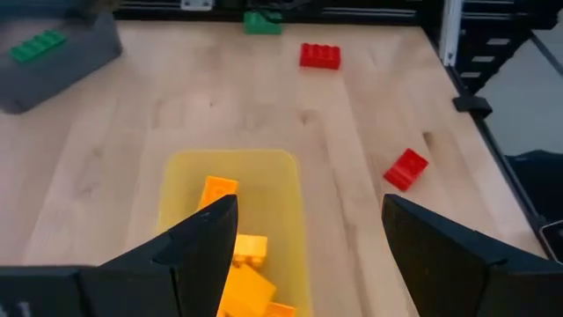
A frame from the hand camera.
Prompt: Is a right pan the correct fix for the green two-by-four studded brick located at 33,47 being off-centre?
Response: No.

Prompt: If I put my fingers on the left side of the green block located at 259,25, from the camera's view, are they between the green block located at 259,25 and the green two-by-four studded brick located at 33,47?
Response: Yes.

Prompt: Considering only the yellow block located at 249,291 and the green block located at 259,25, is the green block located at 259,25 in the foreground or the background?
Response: The background.

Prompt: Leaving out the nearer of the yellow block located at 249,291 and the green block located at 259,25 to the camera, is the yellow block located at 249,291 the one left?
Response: No.

